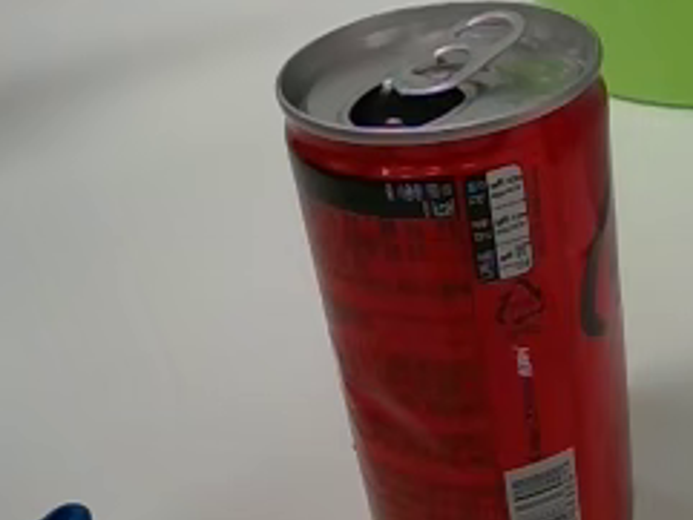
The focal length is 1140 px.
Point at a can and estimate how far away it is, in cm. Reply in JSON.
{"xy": [458, 208], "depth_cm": 16.4}
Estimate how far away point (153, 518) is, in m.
0.24
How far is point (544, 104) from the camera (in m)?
0.16
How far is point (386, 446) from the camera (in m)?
0.19
